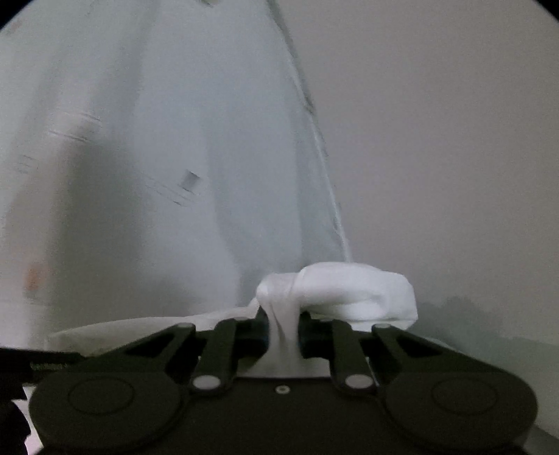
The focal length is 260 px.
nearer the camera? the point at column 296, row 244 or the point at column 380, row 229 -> The point at column 380, row 229
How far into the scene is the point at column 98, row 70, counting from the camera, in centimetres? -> 27.1 cm
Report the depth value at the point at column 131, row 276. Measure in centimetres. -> 35.4 cm
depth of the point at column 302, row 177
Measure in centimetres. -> 44.9 cm
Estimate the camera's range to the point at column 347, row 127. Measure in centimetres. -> 34.2 cm
